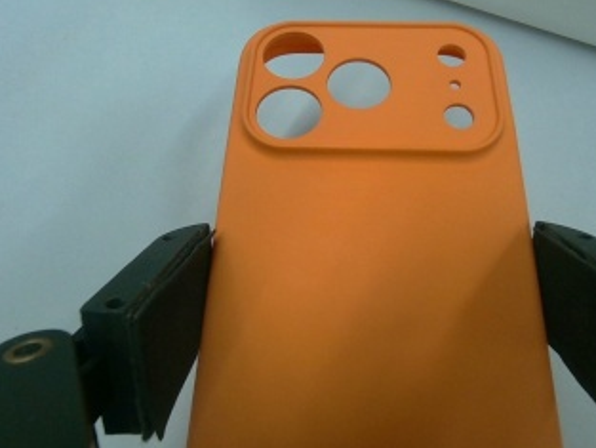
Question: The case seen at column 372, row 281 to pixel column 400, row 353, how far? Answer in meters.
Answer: 0.015 m.

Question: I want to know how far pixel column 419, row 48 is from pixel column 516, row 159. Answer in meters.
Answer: 0.037 m.

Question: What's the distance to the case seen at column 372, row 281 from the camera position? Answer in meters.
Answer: 0.083 m.

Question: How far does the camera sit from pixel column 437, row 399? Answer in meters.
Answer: 0.074 m.

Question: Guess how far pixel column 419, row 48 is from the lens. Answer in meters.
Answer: 0.101 m.

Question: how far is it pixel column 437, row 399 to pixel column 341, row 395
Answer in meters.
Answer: 0.018 m.

